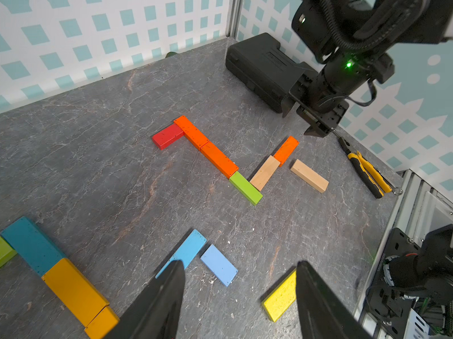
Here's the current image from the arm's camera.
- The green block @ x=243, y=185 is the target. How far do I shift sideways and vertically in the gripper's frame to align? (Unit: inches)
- Right: 0.4 in / down: 5.0 in.
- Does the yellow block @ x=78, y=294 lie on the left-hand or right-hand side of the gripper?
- Left.
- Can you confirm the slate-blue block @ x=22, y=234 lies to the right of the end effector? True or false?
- False.
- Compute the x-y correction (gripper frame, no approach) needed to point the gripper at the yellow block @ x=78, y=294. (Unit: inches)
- Left: 8.5 in / down: 6.9 in.
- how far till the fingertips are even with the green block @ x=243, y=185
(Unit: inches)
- About 10.6 in.
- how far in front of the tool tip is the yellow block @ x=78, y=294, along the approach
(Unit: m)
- About 0.091 m.
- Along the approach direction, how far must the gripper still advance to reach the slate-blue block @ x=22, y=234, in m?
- About 0.137 m.
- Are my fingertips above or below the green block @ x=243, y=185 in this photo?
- Below.
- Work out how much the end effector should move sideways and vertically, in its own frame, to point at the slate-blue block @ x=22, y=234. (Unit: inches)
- Left: 12.2 in / down: 4.7 in.
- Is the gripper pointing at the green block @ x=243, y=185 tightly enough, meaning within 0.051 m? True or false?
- False.
